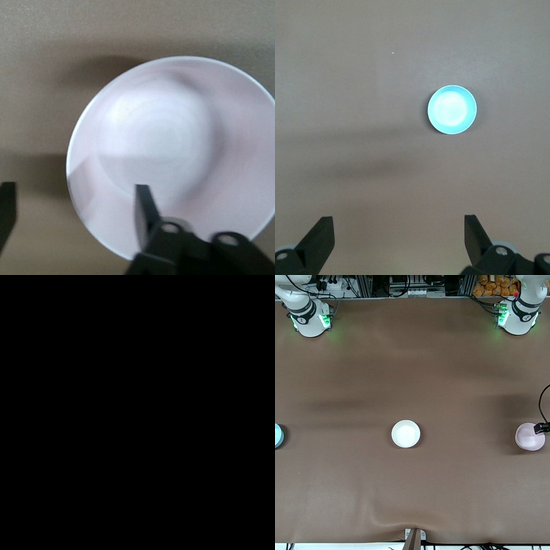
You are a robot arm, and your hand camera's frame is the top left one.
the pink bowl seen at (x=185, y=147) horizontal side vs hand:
Right.
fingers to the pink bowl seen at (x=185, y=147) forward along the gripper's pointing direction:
3.7 centimeters.
